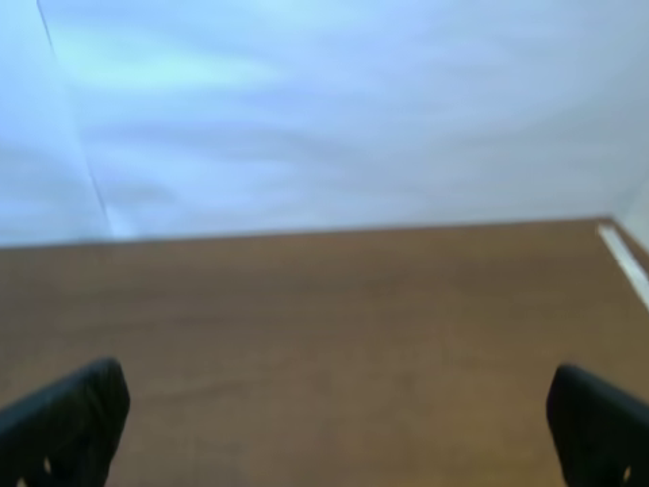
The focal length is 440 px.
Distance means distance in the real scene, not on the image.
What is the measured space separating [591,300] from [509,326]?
0.133m

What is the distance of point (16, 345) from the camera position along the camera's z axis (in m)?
0.504

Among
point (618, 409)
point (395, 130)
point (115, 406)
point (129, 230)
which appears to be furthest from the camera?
point (129, 230)

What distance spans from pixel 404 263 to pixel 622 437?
22.16 inches

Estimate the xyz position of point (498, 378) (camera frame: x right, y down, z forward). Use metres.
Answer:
(0.190, 0.147, 0.477)

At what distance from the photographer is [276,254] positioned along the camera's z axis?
640 millimetres

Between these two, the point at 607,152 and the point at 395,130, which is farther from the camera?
the point at 607,152

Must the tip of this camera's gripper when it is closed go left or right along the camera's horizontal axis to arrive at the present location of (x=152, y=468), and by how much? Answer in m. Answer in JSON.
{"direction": "left", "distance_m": 0.157}

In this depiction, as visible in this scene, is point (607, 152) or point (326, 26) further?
point (607, 152)

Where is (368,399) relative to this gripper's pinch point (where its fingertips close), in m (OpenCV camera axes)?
(0.043, 0.130, 0.356)

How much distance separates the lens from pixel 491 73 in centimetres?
55.9

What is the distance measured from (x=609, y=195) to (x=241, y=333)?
2.025 ft

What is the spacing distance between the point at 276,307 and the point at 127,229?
267 mm

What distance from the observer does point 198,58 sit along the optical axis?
0.517m

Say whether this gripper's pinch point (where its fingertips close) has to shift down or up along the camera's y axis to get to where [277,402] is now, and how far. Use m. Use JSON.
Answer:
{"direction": "down", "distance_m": 0.131}

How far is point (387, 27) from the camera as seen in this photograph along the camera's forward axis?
0.514m

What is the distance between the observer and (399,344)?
51.4 centimetres

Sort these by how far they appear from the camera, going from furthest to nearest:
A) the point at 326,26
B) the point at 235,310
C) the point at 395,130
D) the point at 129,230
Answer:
the point at 129,230, the point at 395,130, the point at 235,310, the point at 326,26

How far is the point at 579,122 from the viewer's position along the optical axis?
0.616 meters

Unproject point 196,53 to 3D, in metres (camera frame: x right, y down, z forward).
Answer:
(-0.147, -0.218, 0.512)

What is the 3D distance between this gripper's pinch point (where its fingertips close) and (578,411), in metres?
0.049

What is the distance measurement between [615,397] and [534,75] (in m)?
0.589

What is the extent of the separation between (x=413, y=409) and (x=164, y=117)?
0.449 metres

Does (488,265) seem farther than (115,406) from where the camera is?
Yes

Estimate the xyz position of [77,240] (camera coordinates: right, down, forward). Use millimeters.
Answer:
(-362, -5, 655)

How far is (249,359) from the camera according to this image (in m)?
0.493

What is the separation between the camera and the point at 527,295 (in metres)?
0.581
